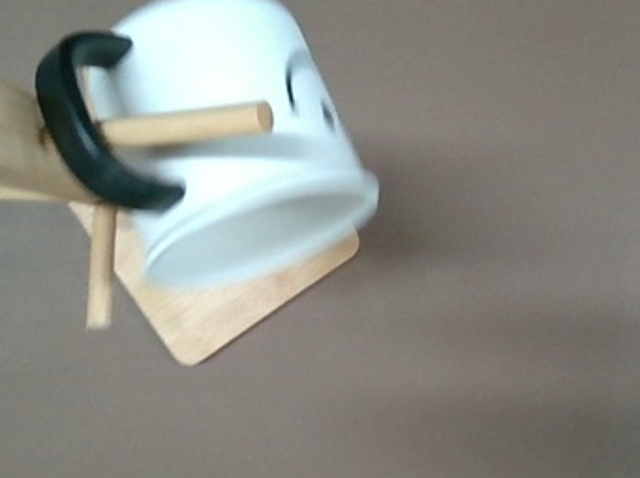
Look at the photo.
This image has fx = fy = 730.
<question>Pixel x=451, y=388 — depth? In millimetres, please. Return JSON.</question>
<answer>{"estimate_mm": 532}</answer>
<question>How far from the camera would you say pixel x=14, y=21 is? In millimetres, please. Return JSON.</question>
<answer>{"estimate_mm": 575}</answer>
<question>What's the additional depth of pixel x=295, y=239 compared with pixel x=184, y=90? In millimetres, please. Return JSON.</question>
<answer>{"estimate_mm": 45}</answer>
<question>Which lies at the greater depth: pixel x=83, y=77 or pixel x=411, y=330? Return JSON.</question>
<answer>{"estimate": "pixel x=411, y=330"}</answer>
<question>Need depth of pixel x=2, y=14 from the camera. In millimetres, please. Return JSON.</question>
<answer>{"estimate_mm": 576}</answer>
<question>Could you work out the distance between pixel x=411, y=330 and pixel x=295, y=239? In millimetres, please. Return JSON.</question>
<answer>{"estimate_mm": 267}</answer>
